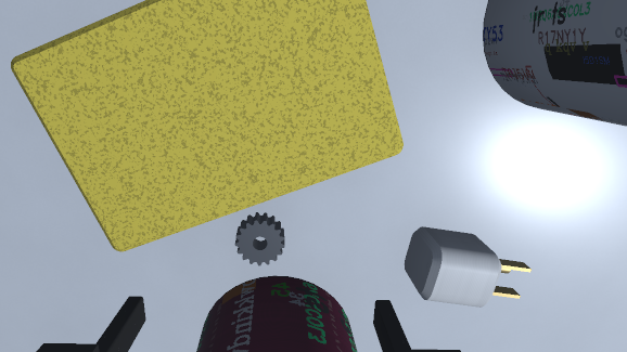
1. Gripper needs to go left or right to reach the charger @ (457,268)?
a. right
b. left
a
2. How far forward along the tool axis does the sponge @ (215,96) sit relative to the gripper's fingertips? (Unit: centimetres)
0.5 centimetres
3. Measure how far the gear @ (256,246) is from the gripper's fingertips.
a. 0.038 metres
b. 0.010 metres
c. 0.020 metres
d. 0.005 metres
a
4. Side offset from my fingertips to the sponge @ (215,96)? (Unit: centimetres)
left 1.3 centimetres
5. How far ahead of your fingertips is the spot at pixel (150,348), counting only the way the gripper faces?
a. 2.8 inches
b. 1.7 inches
b
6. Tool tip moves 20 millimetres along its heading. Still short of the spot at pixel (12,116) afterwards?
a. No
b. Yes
b
